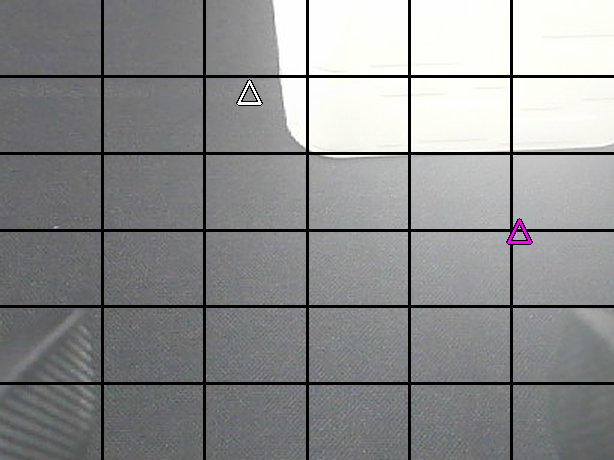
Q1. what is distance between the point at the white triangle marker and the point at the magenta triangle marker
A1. 18.1cm

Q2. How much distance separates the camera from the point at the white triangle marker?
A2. 46.0cm

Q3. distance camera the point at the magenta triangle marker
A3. 40.5cm

